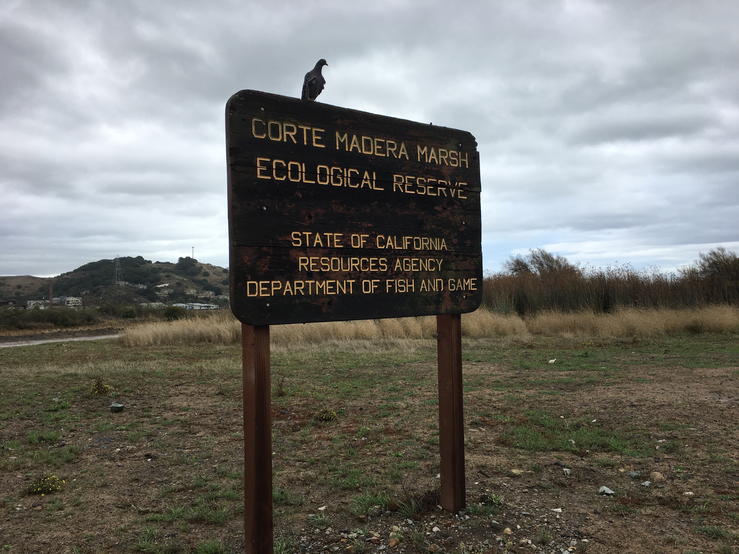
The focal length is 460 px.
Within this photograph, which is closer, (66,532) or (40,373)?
(66,532)

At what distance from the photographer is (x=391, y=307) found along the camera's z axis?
119 inches

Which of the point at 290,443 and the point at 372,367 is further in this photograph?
the point at 372,367

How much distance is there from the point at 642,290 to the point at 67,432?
20.6 meters

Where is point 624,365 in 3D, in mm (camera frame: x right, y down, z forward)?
(5445, 1891, 9711)

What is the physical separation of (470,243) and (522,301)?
18.4 meters

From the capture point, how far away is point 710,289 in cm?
1919

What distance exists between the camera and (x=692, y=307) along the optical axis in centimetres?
1797

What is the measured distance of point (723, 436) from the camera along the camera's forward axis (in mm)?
4770

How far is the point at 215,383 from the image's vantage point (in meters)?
8.69

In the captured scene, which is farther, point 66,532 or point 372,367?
point 372,367

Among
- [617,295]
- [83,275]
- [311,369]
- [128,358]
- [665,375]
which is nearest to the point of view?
[665,375]

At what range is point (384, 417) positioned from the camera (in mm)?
6059

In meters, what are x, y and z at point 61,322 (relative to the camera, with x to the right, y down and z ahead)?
(-22.20, 3.31, 32.84)

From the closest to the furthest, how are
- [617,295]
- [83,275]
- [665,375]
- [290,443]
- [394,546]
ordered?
[394,546]
[290,443]
[665,375]
[617,295]
[83,275]

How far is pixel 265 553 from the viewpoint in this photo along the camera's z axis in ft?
8.13

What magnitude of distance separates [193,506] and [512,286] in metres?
19.9

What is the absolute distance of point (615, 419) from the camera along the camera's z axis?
562 centimetres

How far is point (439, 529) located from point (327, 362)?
8.11m

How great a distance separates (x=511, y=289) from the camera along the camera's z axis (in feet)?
70.9

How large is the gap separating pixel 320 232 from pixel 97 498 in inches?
118

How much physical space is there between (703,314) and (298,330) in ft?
46.3

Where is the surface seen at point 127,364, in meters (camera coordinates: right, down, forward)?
(-5.79, 2.09, 10.90)
